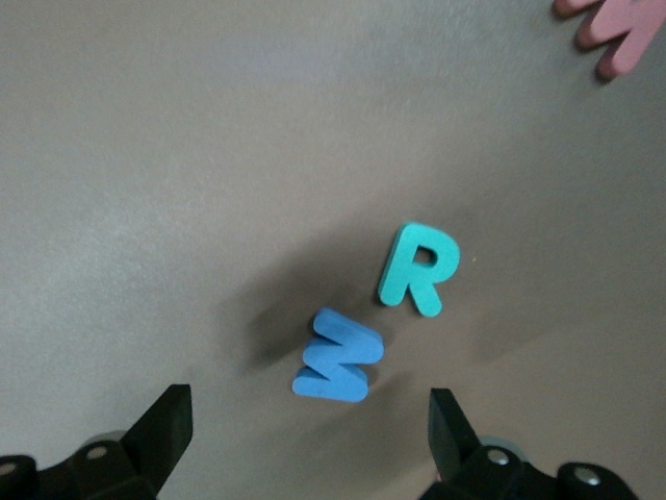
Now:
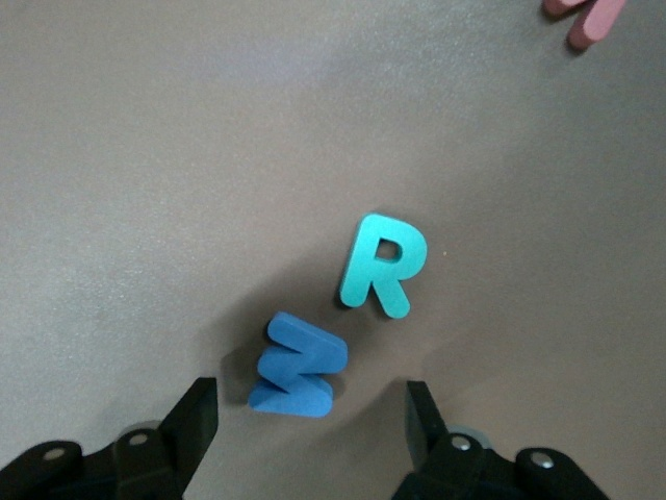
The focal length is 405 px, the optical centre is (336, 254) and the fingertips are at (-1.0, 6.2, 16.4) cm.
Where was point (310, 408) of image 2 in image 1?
[347, 394]
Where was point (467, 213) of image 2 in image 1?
[496, 223]
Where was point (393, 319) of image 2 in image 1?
[426, 317]
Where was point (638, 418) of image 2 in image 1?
[642, 413]
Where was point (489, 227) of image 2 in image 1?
[516, 237]
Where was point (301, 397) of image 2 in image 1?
[340, 384]
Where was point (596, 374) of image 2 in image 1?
[607, 373]
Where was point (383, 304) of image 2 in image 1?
[418, 304]
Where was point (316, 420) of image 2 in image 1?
[353, 404]
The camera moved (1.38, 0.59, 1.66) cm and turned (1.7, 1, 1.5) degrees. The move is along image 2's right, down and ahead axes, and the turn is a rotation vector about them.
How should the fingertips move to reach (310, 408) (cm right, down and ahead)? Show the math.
Match in image 1: (347, 394)
Lens distortion: small
Without the rotation = (347, 394) rotated by (-1.7, -1, -1.5) degrees = (344, 407)
Shift in x = 344 - 310 = 34 px
Pixels from centre = 344 - 336 = 8 px
Depth = (focal length * move right - pixels from centre * move ahead) / shift = (405 * 1.38 - 8 * 1.66) / 34 = (558.9 - 13.28) / 34 = 545.62 / 34 = 16.0 cm
Right of the camera = (x - centre x) * depth / focal length = (310 - 336) * 16.0 / 405 = -1.0 cm
Down from the camera = (y - centre y) * depth / focal length = (408 - 254) * 16.0 / 405 = 6.1 cm
Offset = (right, down, depth) - fingertips = (-1.0, 6.1, 16.0) - (-1.0, 6.2, 16.4) = (0.0, -0.1, -0.4) cm
Between the fingers? yes
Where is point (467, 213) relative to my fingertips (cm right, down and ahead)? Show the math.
Match in image 1: (496, 223)
Lens distortion: small
Without the rotation = (496, 223) rotated by (-1.7, -1, -1.5) degrees = (487, 231)
Shift in x = 487 - 467 = 20 px
Pixels from centre = 487 - 336 = 151 px
Depth = (focal length * move right - pixels from centre * move ahead) / shift = (405 * 1.38 - 151 * 1.66) / 20 = (558.9 - 250.66) / 20 = 308.24 / 20 = 15.4 cm
Right of the camera = (x - centre x) * depth / focal length = (467 - 336) * 15.4 / 405 = 5.0 cm
Down from the camera = (y - centre y) * depth / focal length = (213 - 254) * 15.4 / 405 = -1.6 cm
Offset = (right, down, depth) - fingertips = (5.0, -1.6, 15.4) - (-1.0, 6.2, 16.4) = (6.0, -7.8, -1.0) cm
Between the fingers? no
